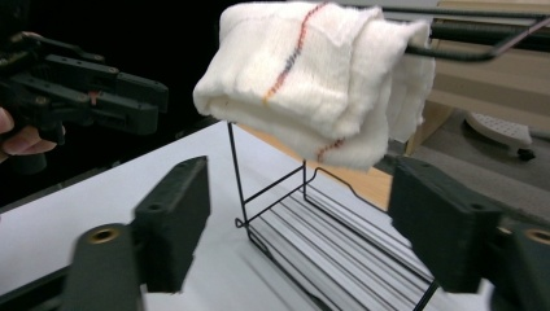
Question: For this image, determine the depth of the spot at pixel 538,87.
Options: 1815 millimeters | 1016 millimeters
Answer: 1016 millimeters

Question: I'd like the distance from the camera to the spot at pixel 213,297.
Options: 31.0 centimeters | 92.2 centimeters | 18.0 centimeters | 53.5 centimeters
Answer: 31.0 centimeters

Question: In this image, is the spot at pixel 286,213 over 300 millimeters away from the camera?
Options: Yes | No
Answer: Yes

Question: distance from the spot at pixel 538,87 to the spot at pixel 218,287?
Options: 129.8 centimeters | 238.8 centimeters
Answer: 129.8 centimeters

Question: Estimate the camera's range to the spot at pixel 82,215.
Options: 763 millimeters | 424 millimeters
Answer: 424 millimeters

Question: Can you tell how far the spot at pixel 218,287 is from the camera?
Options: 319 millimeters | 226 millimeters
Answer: 319 millimeters

